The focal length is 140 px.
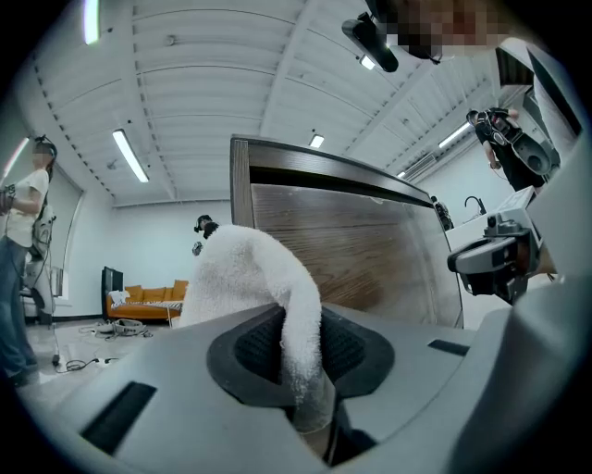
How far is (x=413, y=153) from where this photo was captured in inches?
111.48

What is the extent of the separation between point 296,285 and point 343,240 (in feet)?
0.41

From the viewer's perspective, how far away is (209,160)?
2329mm

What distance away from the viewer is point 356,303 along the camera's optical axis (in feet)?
0.52

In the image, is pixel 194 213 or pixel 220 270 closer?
pixel 220 270

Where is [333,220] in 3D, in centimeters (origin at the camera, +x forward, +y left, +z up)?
(19.0, -5.1, 1.8)

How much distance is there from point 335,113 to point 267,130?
1.23 meters

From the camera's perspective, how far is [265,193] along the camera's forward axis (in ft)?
0.53

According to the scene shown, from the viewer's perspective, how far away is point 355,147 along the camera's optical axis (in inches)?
104.76

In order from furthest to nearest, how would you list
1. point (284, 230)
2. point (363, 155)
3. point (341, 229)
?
point (363, 155) > point (341, 229) > point (284, 230)

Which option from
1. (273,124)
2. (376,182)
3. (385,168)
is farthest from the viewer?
(385,168)

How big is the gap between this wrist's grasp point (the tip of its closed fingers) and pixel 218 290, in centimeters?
6.9

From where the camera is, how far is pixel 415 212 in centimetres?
34.4

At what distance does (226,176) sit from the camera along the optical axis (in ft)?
9.44

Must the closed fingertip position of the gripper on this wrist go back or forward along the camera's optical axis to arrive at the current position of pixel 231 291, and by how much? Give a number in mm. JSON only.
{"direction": "back", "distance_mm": 21}

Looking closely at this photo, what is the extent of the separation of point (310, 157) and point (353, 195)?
101 millimetres

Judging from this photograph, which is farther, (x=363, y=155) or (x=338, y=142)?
(x=363, y=155)

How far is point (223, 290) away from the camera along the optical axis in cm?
8.8

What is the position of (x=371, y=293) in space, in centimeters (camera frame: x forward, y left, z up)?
(17.1, -10.3, -8.3)

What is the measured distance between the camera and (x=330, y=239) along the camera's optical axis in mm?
177

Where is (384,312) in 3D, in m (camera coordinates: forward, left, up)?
(0.171, -0.129, -0.116)

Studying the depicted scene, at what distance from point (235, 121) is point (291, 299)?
2687 millimetres

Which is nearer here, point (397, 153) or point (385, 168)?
point (397, 153)

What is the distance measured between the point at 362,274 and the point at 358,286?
0.02 meters

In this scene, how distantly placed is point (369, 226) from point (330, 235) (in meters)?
0.09

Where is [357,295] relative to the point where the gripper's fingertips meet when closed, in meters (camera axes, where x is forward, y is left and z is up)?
(0.052, -0.069, -0.026)

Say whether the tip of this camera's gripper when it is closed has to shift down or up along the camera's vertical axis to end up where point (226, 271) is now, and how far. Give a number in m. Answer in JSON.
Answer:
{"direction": "up", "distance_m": 0.027}
